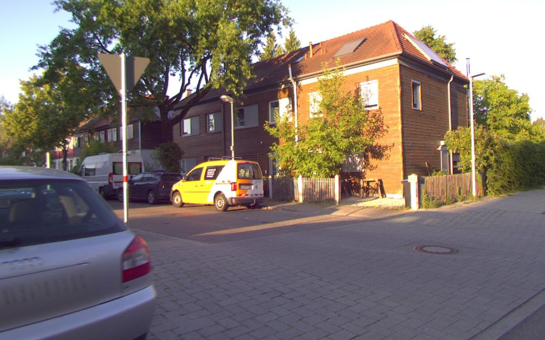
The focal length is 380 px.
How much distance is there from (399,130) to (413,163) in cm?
175

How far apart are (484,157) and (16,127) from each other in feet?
130

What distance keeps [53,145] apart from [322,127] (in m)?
37.1

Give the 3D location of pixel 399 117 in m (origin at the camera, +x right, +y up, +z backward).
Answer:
(5.50, 2.17, -16.49)

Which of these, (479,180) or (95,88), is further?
(95,88)

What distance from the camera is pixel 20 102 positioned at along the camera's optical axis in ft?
117

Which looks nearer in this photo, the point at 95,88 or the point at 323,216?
the point at 323,216

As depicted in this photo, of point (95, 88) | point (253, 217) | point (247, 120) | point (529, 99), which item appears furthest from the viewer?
point (529, 99)

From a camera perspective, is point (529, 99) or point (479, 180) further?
point (529, 99)

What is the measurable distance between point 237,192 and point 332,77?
20.5 ft

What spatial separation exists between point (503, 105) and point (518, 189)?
16.1 m

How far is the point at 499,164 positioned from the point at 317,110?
8.25 m

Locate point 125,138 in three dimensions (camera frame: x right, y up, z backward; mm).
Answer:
(-13552, 2755, -35273)

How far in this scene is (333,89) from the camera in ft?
54.4

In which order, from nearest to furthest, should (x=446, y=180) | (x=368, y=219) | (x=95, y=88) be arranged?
(x=368, y=219)
(x=446, y=180)
(x=95, y=88)

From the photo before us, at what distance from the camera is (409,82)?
1698cm

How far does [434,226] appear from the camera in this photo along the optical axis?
29.8 ft

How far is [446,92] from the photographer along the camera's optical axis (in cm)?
1990

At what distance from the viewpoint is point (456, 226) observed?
9.07 meters

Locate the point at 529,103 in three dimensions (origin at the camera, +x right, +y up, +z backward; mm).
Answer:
(17404, 4333, -25867)

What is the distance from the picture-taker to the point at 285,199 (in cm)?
1589

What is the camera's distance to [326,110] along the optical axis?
52.9 feet

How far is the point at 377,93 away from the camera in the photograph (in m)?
17.3
